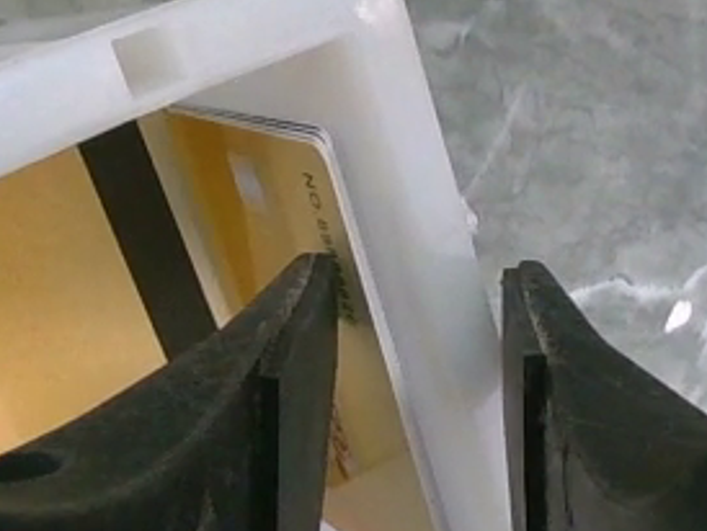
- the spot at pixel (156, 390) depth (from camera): 0.10 m
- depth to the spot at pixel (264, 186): 0.15 m
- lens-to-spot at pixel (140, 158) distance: 0.18 m
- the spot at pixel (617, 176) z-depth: 0.25 m
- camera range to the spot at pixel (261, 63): 0.12 m
